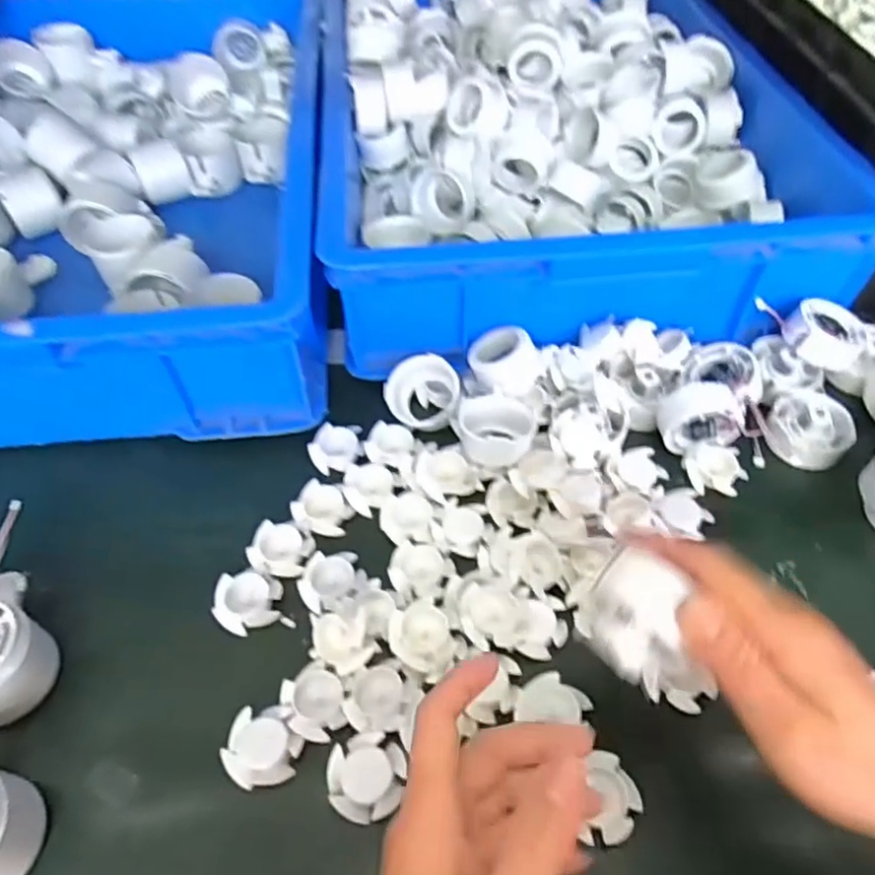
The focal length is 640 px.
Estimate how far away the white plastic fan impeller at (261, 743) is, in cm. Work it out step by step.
Endpoints: (220, 749), (302, 749)
Actual size ≈ 4.4 cm
Apparent size = 302 - 220 = 82 px
Depth = focal length × actual size / apparent size = 640 × 4.4 / 82 = 34.3 cm
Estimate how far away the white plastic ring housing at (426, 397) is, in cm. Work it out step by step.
Endpoints: (425, 353), (425, 432)
Actual size ≈ 6.0 cm
Apparent size = 432 - 353 = 79 px
Depth = focal length × actual size / apparent size = 640 × 6.0 / 79 = 48.6 cm
